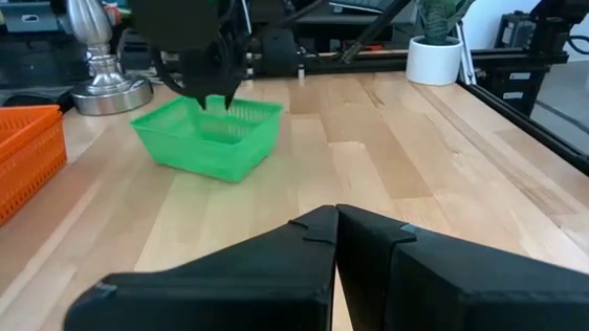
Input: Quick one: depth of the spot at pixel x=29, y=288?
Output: About 27.0 cm.
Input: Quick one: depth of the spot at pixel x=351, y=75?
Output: About 74.7 cm.
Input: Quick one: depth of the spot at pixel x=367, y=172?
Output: About 40.9 cm.
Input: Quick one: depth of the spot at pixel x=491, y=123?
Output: About 53.0 cm.
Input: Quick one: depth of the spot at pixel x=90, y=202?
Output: About 35.8 cm.
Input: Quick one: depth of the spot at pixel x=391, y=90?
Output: About 66.5 cm.
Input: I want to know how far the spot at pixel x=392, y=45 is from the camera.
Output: I'd estimate 98.1 cm.
